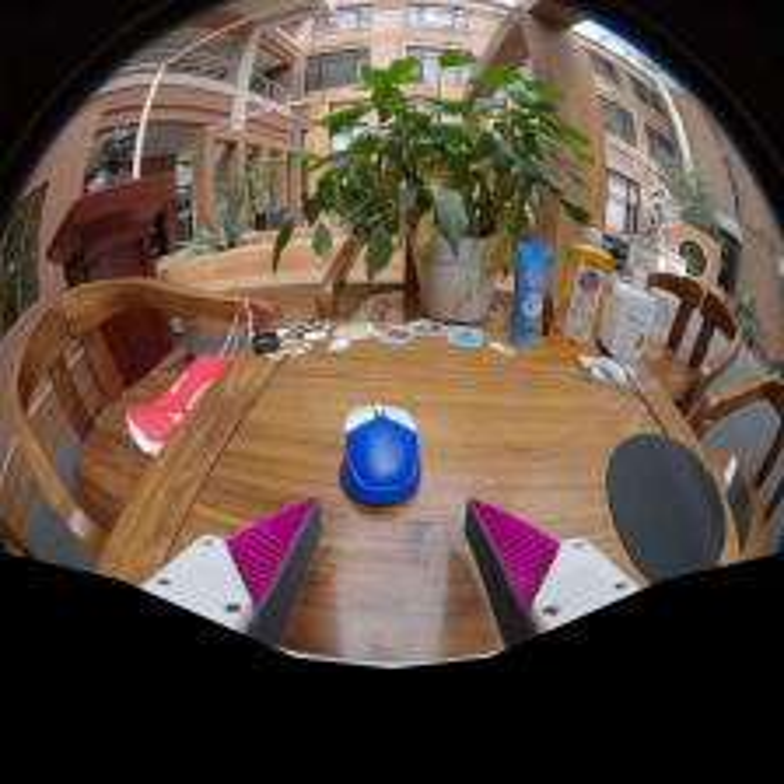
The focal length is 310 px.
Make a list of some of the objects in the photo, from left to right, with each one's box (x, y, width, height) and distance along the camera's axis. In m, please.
1. red paper bag: [126, 354, 108, 101], 0.429 m
2. wooden chair: [318, 231, 235, 105], 1.054 m
3. sticker: [336, 322, 42, 18], 0.471 m
4. blue computer mouse: [340, 406, 80, 98], 0.218 m
5. sticker: [382, 326, 31, 17], 0.465 m
6. sticker: [410, 318, 38, 18], 0.485 m
7. sticker: [448, 326, 35, 20], 0.467 m
8. blue tube: [511, 242, 42, 104], 0.368 m
9. orange liquid bottle: [550, 220, 66, 137], 0.399 m
10. white plastic bottle: [598, 270, 56, 90], 0.372 m

